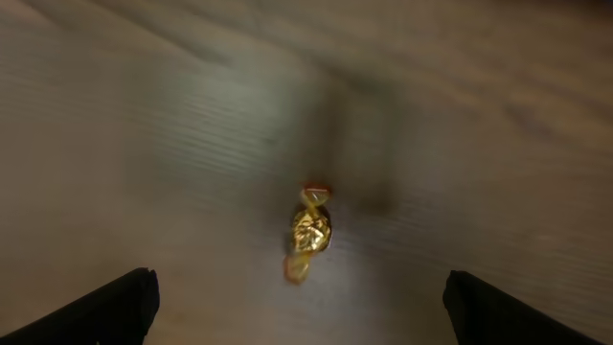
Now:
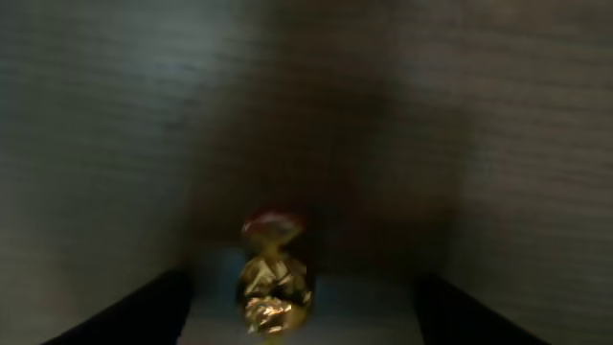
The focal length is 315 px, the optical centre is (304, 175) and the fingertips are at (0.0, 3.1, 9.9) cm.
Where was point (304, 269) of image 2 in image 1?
[326, 219]
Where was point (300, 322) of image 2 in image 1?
[322, 245]
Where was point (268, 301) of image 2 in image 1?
[310, 228]
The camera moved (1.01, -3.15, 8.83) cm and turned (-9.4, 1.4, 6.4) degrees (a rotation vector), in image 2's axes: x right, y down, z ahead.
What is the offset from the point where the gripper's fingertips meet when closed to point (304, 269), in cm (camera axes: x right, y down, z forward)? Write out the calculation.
Match in image 1: (326, 219)
Lens distortion: small
Corrected for the turn = (326, 219) rotated by (9.4, -1.4, -6.4) degrees = (320, 165)
Disparity in y = 165 - 269 = -104 px
Pixels from centre = 165 - 175 = -10 px
Depth = (focal length × move down - pixels from centre × move ahead) / disparity = (315 × (-3.15) - (-10) × 8.83) / (-104) = (-992.25 - (-88.3)) / (-104) = -903.95 / (-104) = 8.7 cm
Right of the camera = (x - centre x) × depth / focal length = (304 - 304) × 8.7 / 315 = 0.0 cm
Down from the camera = (y - centre y) × depth / focal length = (269 - 175) × 8.7 / 315 = 2.6 cm
From the fingertips = (right, down, depth) - fingertips = (0.0, 2.6, 8.7) - (0.0, 3.1, 9.9) = (0.0, -0.5, -1.2) cm
Between the fingers? yes
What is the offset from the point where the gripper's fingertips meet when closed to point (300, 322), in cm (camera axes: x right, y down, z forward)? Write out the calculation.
Match in image 1: (322, 245)
Lens distortion: small
Corrected for the turn = (322, 245) rotated by (9.4, -1.4, -6.4) degrees = (319, 190)
Disparity in y = 190 - 322 = -132 px
Pixels from centre = 190 - 175 = 15 px
Depth = (focal length × move down - pixels from centre × move ahead) / disparity = (315 × (-3.15) - 15 × 8.83) / (-132) = (-992.25 - 132.45) / (-132) = -1124.7 / (-132) = 8.5 cm
Right of the camera = (x - centre x) × depth / focal length = (300 - 304) × 8.5 / 315 = -0.1 cm
Down from the camera = (y - centre y) × depth / focal length = (322 - 175) × 8.5 / 315 = 4.0 cm
From the fingertips = (right, down, depth) - fingertips = (-0.1, 4.0, 8.5) - (0.0, 3.1, 9.9) = (-0.1, 0.9, -1.4) cm
Between the fingers? yes
